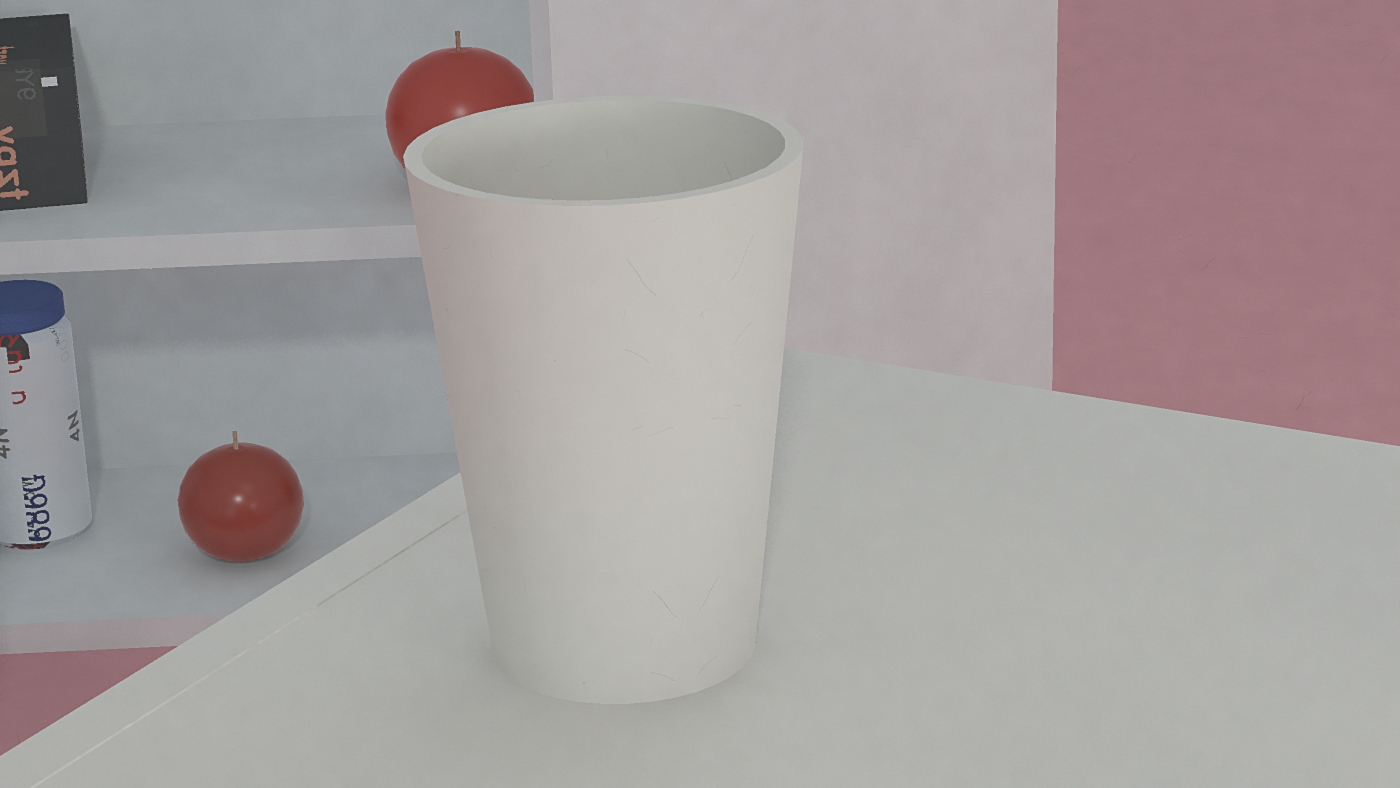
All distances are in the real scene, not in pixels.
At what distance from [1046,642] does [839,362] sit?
0.150 m

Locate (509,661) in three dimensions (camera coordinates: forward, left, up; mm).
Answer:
(508, 33, -46)

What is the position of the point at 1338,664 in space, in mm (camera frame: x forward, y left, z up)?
(507, -110, -47)

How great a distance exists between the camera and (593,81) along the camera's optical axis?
4.176ft

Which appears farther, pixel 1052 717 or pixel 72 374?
pixel 72 374

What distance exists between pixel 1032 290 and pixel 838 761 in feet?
3.374

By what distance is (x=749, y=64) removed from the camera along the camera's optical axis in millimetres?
1328

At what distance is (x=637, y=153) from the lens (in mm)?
520

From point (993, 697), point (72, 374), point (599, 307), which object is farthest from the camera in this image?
point (72, 374)

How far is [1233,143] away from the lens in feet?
7.882

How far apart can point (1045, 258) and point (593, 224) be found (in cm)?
104.9

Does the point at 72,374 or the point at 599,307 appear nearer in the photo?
the point at 599,307

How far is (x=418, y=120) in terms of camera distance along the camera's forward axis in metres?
1.497

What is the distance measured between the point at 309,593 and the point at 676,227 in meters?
0.125

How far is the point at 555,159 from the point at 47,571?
45.38 inches

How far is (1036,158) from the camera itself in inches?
57.77

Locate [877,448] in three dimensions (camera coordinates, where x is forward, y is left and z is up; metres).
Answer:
(0.607, -0.037, -0.011)

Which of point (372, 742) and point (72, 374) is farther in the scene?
point (72, 374)

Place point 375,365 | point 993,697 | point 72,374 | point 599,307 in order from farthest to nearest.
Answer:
point 375,365 → point 72,374 → point 993,697 → point 599,307

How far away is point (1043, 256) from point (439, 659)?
1.002 metres

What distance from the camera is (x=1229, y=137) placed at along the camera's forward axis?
95.25 inches

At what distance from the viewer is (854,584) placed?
544 millimetres

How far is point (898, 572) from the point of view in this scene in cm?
54.8
